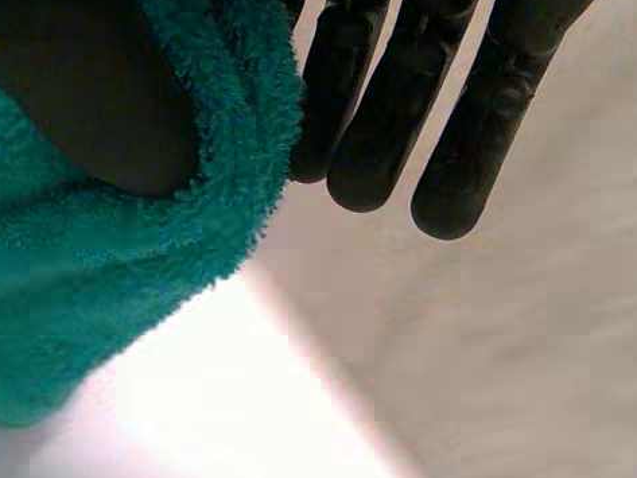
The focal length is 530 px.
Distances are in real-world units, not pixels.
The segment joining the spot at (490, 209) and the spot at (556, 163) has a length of 0.073 m.
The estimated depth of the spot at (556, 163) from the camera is 0.518 m.
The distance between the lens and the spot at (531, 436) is 0.486 m.
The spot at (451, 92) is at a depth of 0.581 m.
